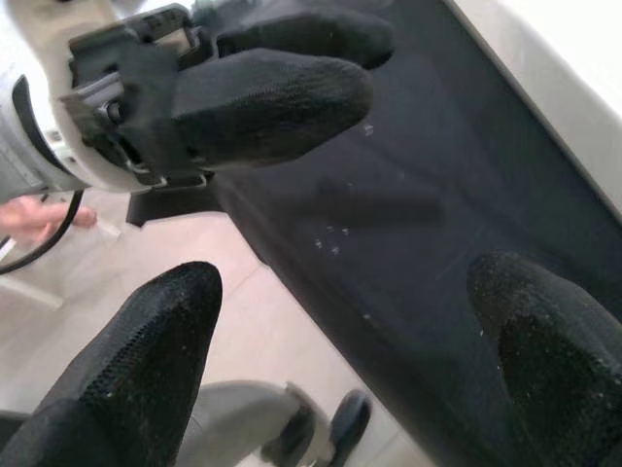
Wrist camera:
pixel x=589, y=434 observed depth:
6.0 cm.
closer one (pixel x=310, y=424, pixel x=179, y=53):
Pixel x=179, y=53.
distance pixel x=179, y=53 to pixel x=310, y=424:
49.7 cm.
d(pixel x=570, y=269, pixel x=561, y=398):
7.7 cm.
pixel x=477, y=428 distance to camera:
13.0 cm.
